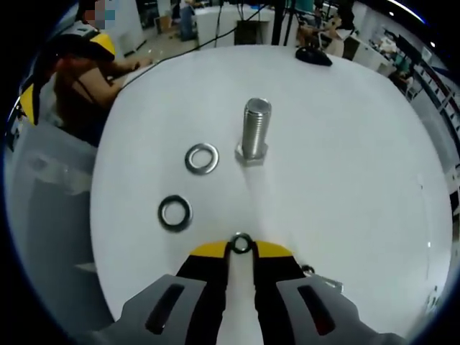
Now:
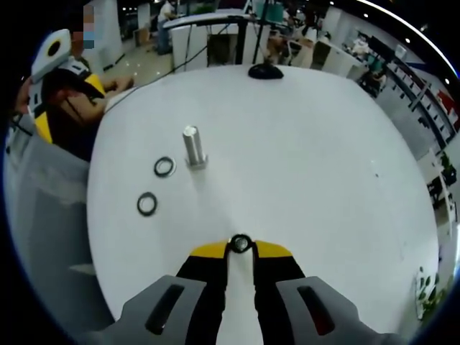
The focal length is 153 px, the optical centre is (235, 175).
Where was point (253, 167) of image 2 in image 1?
[322, 169]
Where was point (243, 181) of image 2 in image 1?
[311, 187]
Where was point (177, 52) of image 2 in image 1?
[204, 36]
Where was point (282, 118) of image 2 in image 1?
[342, 111]
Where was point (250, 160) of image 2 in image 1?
[318, 158]
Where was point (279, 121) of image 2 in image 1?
[340, 114]
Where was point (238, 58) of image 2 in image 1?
[273, 43]
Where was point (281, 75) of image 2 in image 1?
[329, 63]
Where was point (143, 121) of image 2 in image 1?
[169, 97]
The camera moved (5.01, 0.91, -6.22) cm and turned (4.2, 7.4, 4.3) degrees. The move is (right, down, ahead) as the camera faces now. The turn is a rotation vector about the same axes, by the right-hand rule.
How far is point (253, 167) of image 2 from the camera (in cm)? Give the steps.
In image 1: (322, 169)
Lens distortion: too large to triangulate
Depth ~ 22.6 cm
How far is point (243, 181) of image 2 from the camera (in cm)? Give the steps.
In image 1: (311, 187)
Lens distortion: too large to triangulate
Depth ~ 21.5 cm
